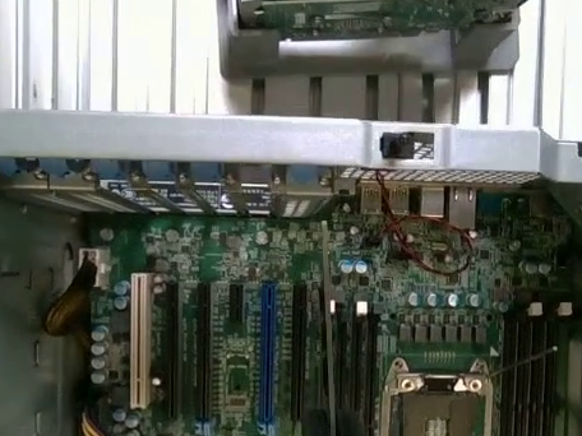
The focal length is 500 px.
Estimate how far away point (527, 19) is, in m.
0.356
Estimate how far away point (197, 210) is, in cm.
31.4
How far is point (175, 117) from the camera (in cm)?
17.7
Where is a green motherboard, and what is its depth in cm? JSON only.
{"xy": [236, 312], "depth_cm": 32.6}
